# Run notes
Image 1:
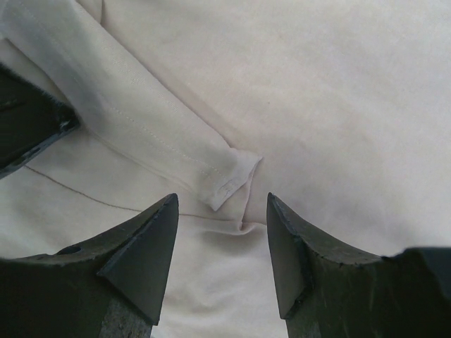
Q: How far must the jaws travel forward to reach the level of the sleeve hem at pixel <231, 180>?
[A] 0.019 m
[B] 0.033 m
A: B
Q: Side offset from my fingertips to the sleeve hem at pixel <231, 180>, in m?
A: right: 0.005 m
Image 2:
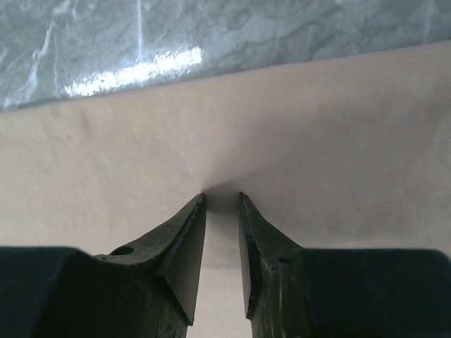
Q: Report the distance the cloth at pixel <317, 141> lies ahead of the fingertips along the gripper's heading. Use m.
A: 0.016 m
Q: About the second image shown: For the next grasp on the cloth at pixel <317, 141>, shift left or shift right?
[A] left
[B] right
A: B
